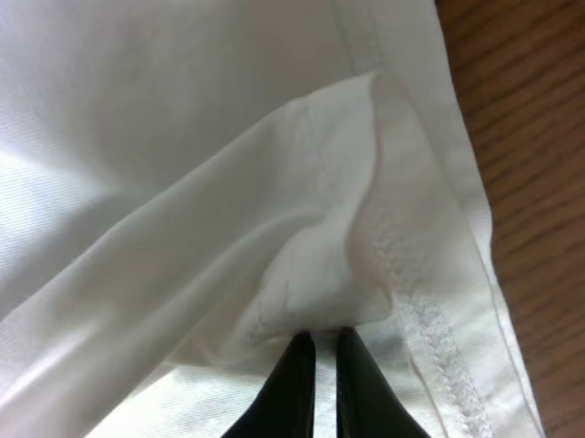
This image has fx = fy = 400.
Compute the depth of the point at (238, 383) in camera coordinates. Answer in centimetres. Tell me briefly.
About 10 cm from the camera.
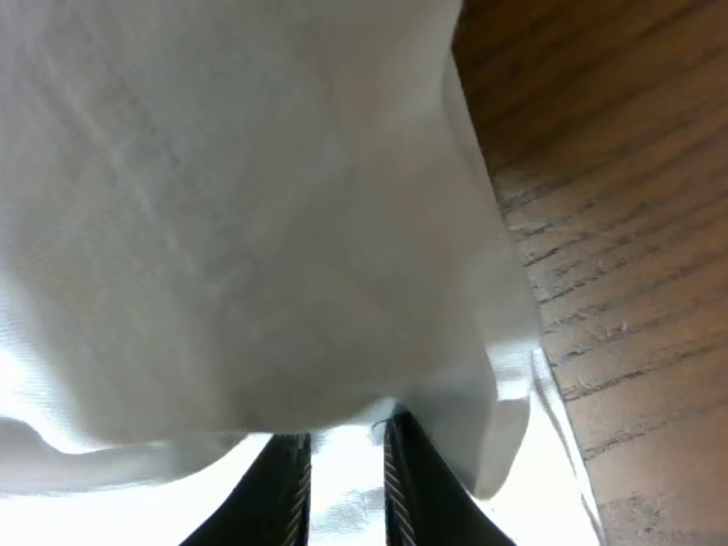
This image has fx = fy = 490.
Compute the depth of the point at (382, 257) in camera coordinates. Answer in centimetres. Tell me briefly.
About 8 cm from the camera.
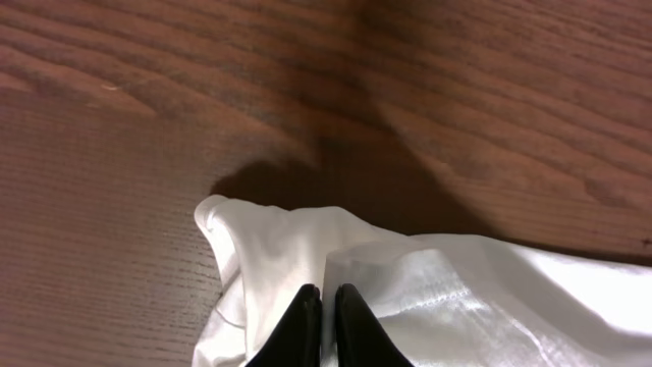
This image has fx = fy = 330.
Compute the depth of the point at (49, 161) in camera coordinates. Answer in centimetres. Tell me briefly.
About 17 cm from the camera.
